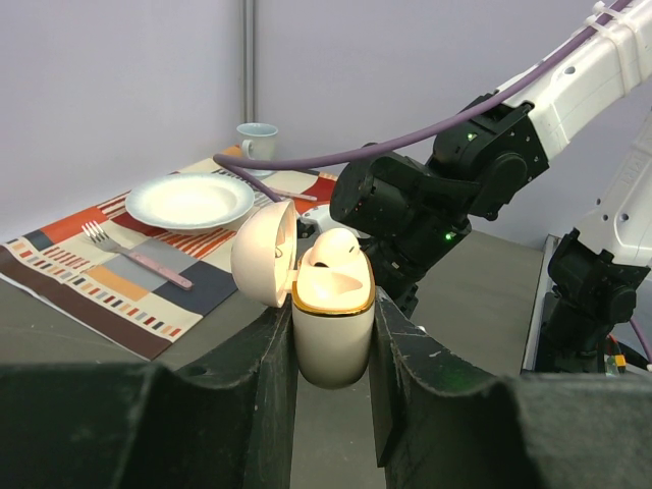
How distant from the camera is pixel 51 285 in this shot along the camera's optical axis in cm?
51.2

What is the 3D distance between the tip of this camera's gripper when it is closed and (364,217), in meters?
0.172

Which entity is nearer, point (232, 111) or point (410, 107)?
point (410, 107)

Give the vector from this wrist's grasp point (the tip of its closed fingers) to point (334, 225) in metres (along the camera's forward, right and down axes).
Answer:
(0.260, 0.003, -0.039)

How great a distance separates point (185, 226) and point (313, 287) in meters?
0.542

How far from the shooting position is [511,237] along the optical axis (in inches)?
31.76

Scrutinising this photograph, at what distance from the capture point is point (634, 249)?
39.5 cm

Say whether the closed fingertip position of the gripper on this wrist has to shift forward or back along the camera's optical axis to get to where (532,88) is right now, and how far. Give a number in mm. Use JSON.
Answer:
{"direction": "forward", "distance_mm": 156}

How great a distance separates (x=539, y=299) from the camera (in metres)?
0.594

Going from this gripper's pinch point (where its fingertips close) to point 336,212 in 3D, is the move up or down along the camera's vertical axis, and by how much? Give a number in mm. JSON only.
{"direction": "up", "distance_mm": 46}

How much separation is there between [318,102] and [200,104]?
0.836 ft

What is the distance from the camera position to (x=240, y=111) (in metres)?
0.967

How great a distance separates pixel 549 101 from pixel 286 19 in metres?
0.709

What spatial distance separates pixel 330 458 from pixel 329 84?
0.728 meters

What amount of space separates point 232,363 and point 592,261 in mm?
455

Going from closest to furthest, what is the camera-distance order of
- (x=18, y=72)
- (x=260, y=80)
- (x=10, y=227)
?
(x=18, y=72)
(x=10, y=227)
(x=260, y=80)

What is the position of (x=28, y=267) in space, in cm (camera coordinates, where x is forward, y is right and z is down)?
(53.8, -41.5, 3.1)

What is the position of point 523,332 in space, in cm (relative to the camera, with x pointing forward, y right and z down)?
(53.2, 25.8, 11.8)

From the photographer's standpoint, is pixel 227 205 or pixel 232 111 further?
pixel 232 111

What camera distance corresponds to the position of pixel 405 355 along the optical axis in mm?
85

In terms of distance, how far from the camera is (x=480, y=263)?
0.666 meters

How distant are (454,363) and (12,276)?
0.626 meters

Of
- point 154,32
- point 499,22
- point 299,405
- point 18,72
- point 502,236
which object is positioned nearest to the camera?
point 299,405

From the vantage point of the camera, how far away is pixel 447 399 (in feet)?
0.138

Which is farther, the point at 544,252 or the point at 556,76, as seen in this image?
the point at 544,252

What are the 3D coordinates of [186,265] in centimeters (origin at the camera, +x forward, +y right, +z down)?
(57.8, -21.0, 3.0)

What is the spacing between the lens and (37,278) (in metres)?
0.520
